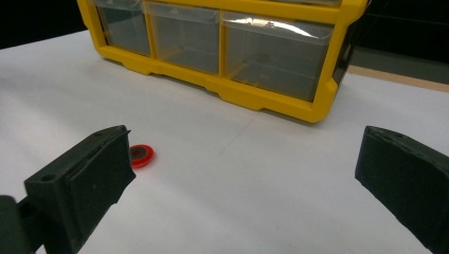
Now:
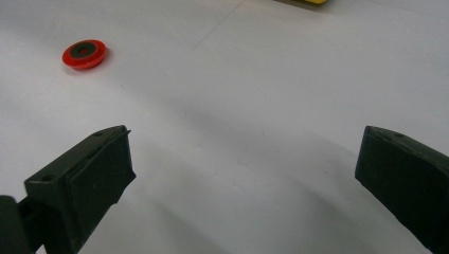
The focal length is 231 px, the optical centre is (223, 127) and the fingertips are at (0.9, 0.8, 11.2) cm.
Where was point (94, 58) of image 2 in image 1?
[145, 160]
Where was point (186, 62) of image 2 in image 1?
[214, 165]
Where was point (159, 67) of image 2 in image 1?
[193, 168]
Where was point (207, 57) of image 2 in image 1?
[230, 162]
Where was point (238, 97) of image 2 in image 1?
[255, 194]
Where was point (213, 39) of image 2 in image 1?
[234, 147]
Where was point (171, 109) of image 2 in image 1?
[202, 203]
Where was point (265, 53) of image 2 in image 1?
[274, 159]
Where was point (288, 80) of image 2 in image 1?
[293, 182]
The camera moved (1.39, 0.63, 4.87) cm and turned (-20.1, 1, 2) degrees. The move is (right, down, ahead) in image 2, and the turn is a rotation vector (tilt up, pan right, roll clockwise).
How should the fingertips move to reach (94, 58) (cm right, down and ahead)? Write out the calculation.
Match in image 1: (145, 160)
Lens distortion: small
With the camera's turn undone = (145, 160) rotated by (20.1, -1, -2) degrees = (139, 81)
Disparity in x = 139 - 94 = 45 px
Pixels from centre = 139 - 223 = -84 px
Depth = (focal length * move right - pixels from centre * move ahead) / disparity = (231 * 1.39 - (-84) * 4.87) / 45 = (321.09 - (-409.08)) / 45 = 730.17 / 45 = 16.2 cm
Right of the camera = (x - centre x) * depth / focal length = (94 - 223) * 16.2 / 231 = -9.0 cm
Down from the camera = (y - centre y) * depth / focal length = (58 - 127) * 16.2 / 231 = -4.8 cm
From the fingertips = (right, down, depth) - fingertips = (-9.0, -4.8, 16.2) - (0.9, 0.8, 11.2) = (-9.9, -5.6, 5.0) cm
If I closed now, would that point be between the fingertips? no
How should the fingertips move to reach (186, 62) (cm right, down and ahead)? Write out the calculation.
Match in image 1: (214, 165)
Lens distortion: small
With the camera's turn undone = (214, 165) rotated by (20.1, -1, -2) degrees = (210, 83)
Disparity in x = 210 - 186 = 24 px
Pixels from centre = 210 - 223 = -13 px
Depth = (focal length * move right - pixels from centre * move ahead) / disparity = (231 * 1.39 - (-13) * 4.87) / 24 = (321.09 - (-63.31)) / 24 = 384.4 / 24 = 16.0 cm
Right of the camera = (x - centre x) * depth / focal length = (186 - 223) * 16.0 / 231 = -2.6 cm
Down from the camera = (y - centre y) * depth / focal length = (62 - 127) * 16.0 / 231 = -4.5 cm
From the fingertips = (right, down, depth) - fingertips = (-2.6, -4.5, 16.0) - (0.9, 0.8, 11.2) = (-3.5, -5.3, 4.8) cm
If I closed now, would that point be between the fingertips? no
